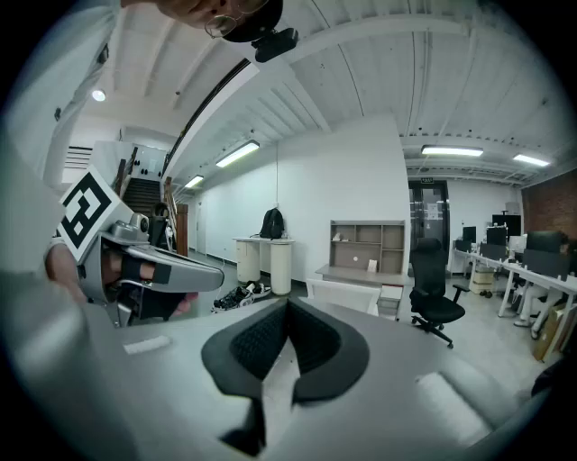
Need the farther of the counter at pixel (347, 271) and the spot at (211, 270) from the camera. the counter at pixel (347, 271)
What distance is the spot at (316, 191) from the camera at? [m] 1.96 meters
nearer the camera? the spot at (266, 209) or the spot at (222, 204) the spot at (266, 209)
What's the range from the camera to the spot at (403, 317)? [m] 1.21 meters
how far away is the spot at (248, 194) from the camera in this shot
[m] 2.83 meters
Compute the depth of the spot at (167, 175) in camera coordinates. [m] 2.93 meters
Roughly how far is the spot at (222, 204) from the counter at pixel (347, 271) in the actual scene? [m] 3.39 meters
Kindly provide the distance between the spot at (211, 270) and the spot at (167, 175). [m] 4.64 meters
